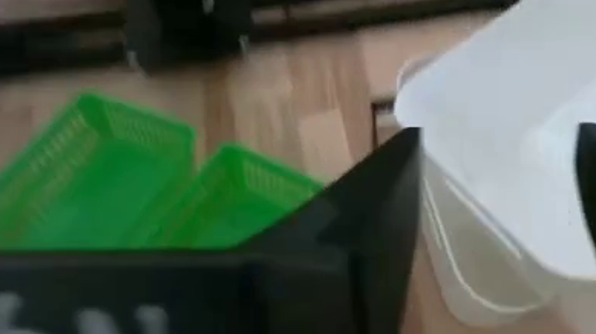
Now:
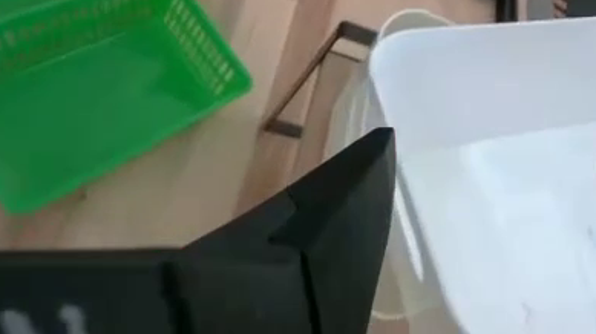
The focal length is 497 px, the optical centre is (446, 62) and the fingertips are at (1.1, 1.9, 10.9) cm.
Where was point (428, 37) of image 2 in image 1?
[437, 68]
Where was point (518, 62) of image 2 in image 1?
[528, 48]
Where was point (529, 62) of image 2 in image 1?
[537, 42]
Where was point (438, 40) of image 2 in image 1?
[451, 69]
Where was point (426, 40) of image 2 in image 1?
[437, 71]
